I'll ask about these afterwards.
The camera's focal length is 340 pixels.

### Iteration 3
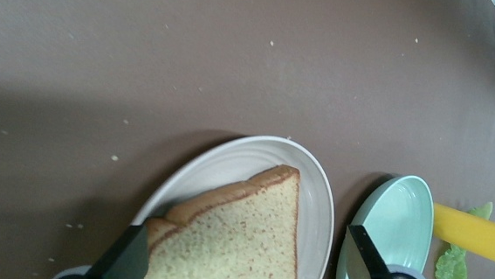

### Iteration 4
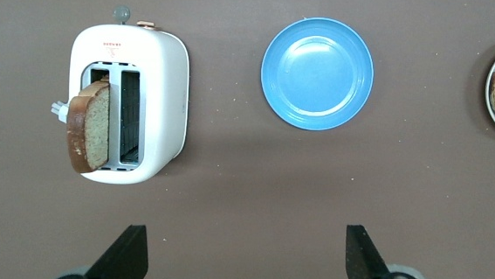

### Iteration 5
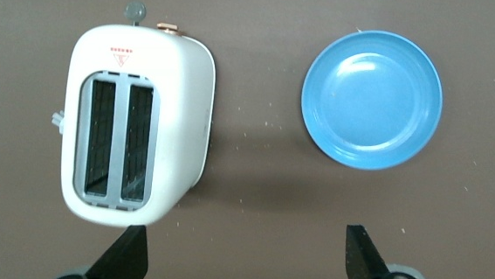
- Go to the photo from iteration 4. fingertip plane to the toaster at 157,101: 0.303 m.
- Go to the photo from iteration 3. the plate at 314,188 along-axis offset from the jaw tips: 0.132 m.
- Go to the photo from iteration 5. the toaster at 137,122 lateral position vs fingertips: 0.141 m to the left.
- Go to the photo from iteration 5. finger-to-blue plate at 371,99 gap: 0.377 m.
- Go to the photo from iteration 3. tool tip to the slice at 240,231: 0.082 m.
